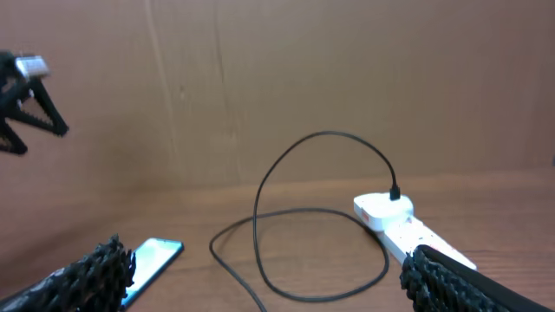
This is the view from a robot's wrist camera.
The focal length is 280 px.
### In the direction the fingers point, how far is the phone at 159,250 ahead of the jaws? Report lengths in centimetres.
Around 26.7 cm.

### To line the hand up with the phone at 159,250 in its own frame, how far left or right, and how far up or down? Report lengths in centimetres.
Left: 18.6 cm / down: 25.1 cm.

